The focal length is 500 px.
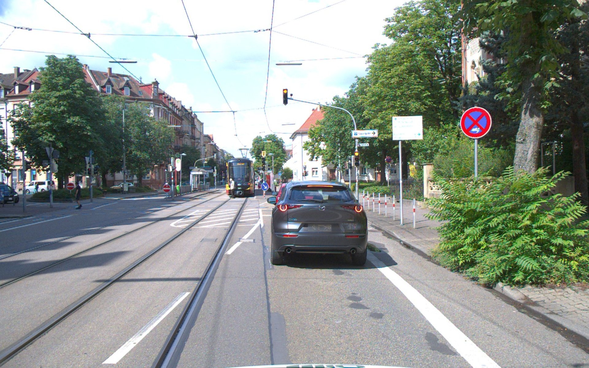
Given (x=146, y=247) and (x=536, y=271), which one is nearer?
(x=536, y=271)

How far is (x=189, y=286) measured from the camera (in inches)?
281

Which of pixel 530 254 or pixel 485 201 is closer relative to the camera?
pixel 530 254

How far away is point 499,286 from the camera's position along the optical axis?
24.5 ft

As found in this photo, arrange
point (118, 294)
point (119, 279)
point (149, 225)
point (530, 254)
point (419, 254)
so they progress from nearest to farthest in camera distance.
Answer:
1. point (118, 294)
2. point (530, 254)
3. point (119, 279)
4. point (419, 254)
5. point (149, 225)

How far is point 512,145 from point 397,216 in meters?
4.99

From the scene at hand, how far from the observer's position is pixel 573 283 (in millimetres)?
7088

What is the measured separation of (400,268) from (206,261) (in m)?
3.60

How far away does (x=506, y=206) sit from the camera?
8049mm

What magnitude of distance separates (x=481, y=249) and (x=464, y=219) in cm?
61

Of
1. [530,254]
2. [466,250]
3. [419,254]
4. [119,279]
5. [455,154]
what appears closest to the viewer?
[530,254]

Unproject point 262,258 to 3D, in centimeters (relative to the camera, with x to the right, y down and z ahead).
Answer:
(-75, 148, 997)

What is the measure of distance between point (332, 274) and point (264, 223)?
10161 mm

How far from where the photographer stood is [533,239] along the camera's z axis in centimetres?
746

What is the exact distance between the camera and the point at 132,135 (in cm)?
6458

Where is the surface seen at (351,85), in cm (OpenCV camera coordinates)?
(498, -870, 4726)

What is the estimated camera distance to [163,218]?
2110 centimetres

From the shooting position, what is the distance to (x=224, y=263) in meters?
9.22

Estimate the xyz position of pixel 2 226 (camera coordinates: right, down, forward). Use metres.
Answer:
(-12.61, 1.83, 21.05)

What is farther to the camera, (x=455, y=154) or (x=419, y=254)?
(x=455, y=154)

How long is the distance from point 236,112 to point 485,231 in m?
24.8

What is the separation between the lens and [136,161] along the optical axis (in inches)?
2667

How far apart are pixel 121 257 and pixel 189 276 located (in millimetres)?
2717
